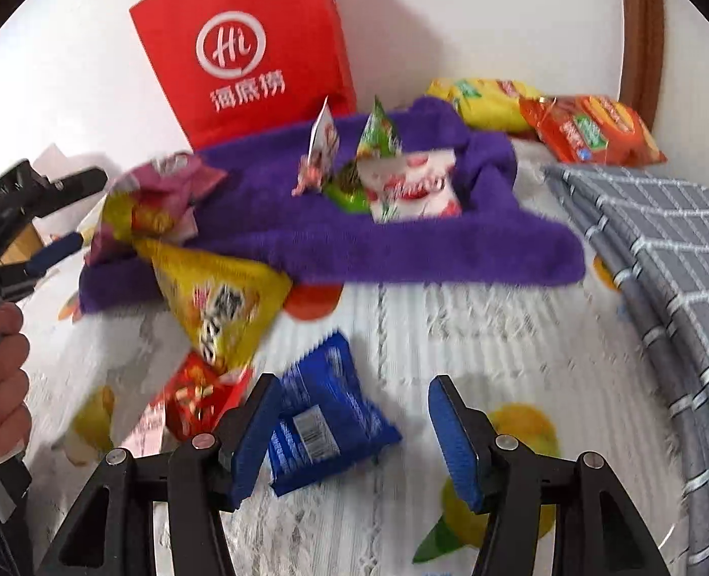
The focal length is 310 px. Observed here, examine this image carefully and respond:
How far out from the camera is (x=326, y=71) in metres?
0.283

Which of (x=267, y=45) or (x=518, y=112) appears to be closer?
(x=267, y=45)

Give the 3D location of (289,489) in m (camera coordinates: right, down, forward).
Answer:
(-0.026, 0.078, 0.102)

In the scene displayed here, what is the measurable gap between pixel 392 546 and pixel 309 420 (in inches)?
2.38

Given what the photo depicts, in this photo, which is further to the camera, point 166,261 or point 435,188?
point 435,188

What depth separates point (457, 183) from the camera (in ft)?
0.701

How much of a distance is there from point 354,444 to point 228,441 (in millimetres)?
51

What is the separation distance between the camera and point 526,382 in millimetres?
123

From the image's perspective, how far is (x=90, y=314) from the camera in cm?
20.9

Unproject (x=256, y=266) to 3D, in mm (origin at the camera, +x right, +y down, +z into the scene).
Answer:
(-54, -12, 167)

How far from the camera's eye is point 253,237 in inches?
6.61

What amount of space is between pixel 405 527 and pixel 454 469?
40mm

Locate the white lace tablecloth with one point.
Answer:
(501, 340)

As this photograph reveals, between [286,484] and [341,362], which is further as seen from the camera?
[341,362]

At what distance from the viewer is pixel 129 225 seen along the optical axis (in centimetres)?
17.8

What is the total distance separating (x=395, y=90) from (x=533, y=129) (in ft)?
0.674

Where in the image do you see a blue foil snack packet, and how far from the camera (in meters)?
[323, 421], 0.112 meters

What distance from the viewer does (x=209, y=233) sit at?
24.1cm

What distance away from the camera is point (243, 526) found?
0.095 metres
